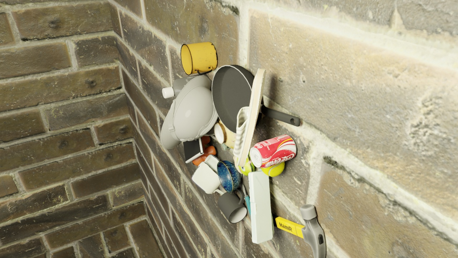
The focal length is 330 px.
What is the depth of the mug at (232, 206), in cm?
118.4
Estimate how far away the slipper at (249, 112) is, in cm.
82.0
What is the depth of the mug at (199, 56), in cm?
108.5
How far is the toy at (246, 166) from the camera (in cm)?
105.8
